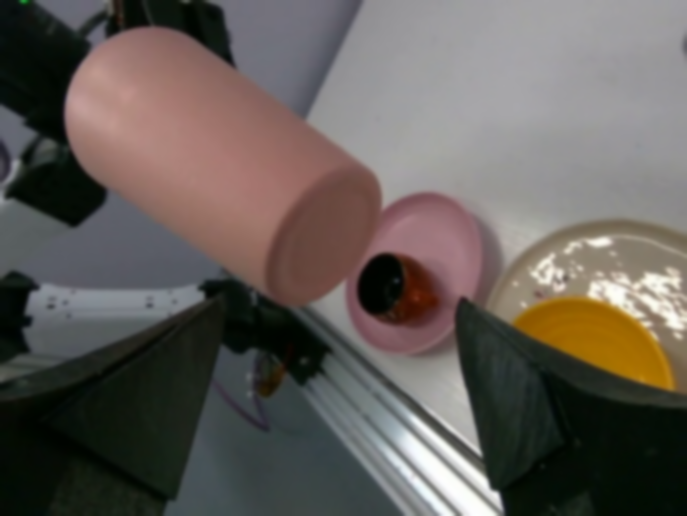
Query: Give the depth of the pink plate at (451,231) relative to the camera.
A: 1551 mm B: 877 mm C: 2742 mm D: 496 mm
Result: D
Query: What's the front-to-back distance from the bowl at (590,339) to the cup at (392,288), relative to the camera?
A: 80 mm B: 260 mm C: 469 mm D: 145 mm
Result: D
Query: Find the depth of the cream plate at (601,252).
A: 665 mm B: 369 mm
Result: B
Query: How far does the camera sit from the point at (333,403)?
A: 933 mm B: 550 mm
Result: B
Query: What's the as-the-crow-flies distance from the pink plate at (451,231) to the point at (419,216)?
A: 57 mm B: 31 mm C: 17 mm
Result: A
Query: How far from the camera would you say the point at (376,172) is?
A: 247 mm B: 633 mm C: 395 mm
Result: B
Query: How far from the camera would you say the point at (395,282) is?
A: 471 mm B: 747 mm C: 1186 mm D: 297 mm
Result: A
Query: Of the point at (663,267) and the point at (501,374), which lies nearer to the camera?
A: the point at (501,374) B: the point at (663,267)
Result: A
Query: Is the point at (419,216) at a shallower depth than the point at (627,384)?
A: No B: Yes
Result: A
